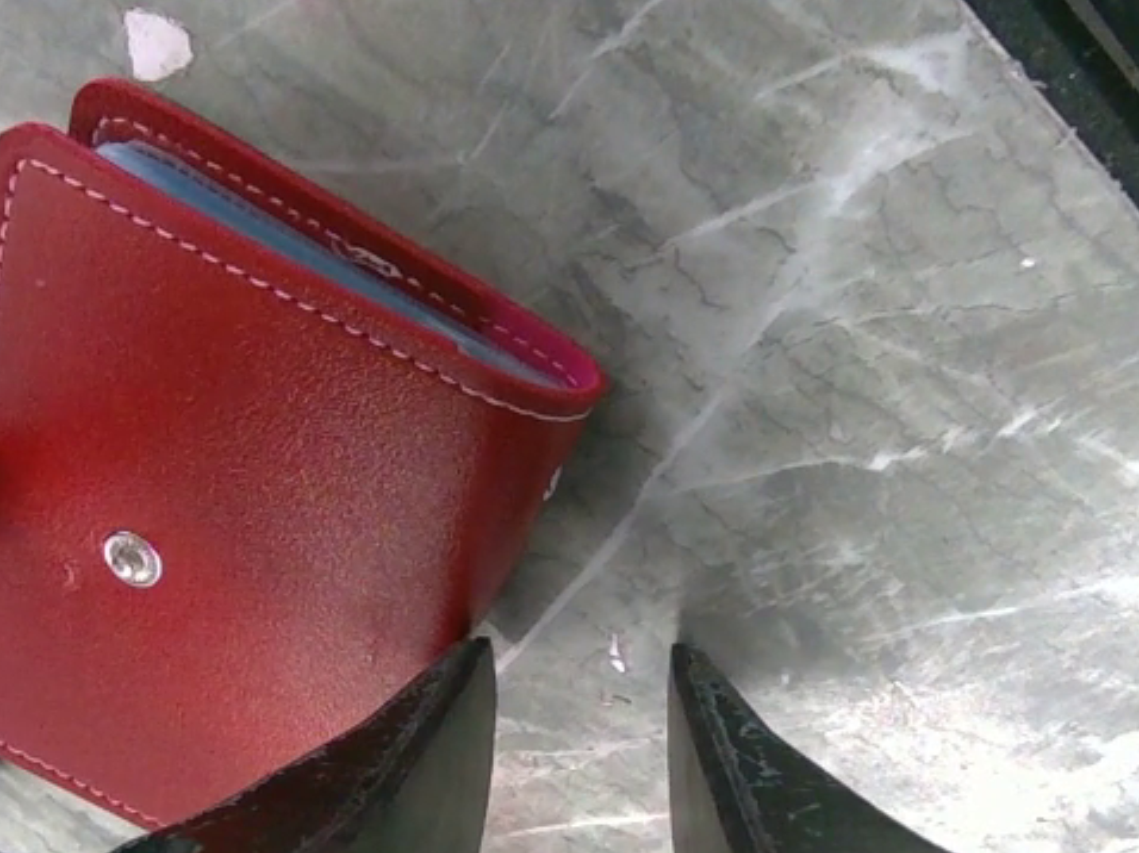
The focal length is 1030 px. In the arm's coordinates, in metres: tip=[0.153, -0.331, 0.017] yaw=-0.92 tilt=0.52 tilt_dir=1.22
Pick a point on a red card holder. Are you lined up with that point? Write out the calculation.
Red card holder: at (241, 463)
Going straight down, the gripper lands at: (594, 644)
Offset right in the picture ≈ -0.039 m
Offset up in the picture ≈ 0.032 m
Picture right, in the arm's axes = (cos(yaw), sin(yaw)) = (cos(-0.92), sin(-0.92)) = (0.606, -0.796)
Picture up, in the arm's axes = (-sin(yaw), cos(yaw)) = (0.796, 0.606)
Move = offset right * picture right + offset up * picture up = -0.039 * (0.606, -0.796) + 0.032 * (0.796, 0.606) = (0.002, 0.050) m
New position = tip + move = (0.153, -0.331) + (0.002, 0.050) = (0.155, -0.281) m
Length of the move = sqrt(0.002^2 + 0.050^2) = 0.050 m
Lined up (within 0.02 m)? 0.050 >= 0.02, so no
